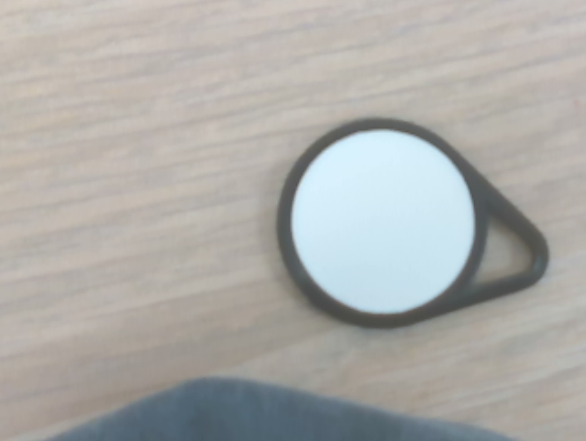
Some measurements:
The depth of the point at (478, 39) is 0.183 meters.
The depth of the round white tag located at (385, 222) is 0.178 meters.
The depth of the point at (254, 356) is 0.181 meters.
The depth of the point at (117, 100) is 0.183 meters.
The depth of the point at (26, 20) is 0.184 meters.
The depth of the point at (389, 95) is 0.183 meters.
